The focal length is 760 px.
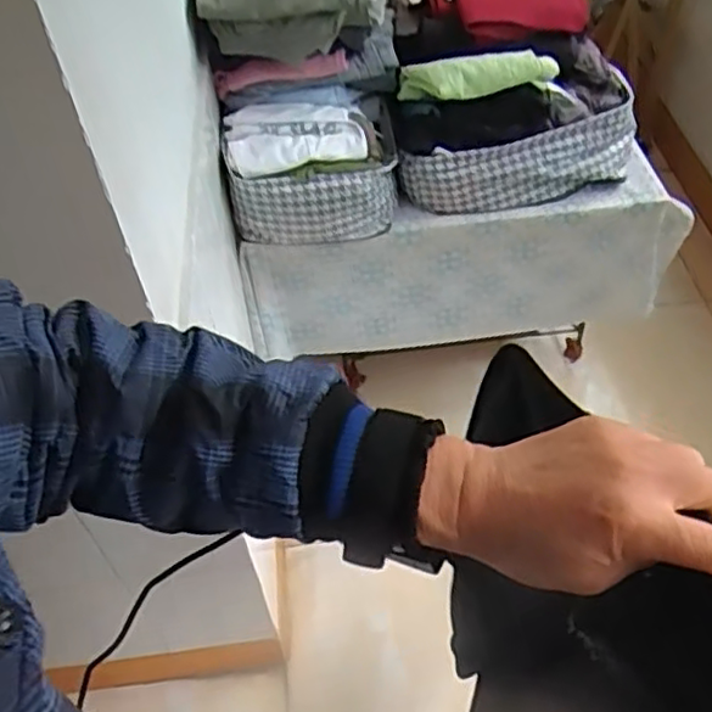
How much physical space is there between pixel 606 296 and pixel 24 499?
56.35 inches

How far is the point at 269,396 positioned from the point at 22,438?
11.3 centimetres

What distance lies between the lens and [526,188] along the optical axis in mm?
1416

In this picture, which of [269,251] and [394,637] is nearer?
[269,251]

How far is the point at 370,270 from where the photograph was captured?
1.45 meters

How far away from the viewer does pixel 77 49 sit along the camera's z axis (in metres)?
1.11

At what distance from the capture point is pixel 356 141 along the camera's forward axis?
1282 mm

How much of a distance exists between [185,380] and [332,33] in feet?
3.30

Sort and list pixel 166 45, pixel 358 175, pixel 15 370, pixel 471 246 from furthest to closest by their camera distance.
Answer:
pixel 471 246, pixel 358 175, pixel 166 45, pixel 15 370

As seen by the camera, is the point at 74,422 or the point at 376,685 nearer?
the point at 74,422

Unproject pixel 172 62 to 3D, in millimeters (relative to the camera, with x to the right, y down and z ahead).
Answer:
(-275, -441, 1166)

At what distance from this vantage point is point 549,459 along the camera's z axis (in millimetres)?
373

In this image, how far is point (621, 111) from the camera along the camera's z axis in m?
1.35

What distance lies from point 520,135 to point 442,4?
27.2 centimetres

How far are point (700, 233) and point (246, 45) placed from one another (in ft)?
4.71

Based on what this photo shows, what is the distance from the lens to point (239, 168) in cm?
127.9

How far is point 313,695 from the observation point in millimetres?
1494

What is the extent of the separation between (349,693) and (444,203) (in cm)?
97.4

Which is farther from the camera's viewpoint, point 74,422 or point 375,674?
point 375,674

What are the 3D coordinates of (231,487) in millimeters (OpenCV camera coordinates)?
(-61, 65, 378)

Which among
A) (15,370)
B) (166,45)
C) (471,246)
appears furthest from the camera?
(471,246)

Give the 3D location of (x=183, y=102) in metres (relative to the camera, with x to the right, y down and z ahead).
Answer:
(-0.271, -0.397, 1.216)

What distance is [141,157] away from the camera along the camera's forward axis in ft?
3.87
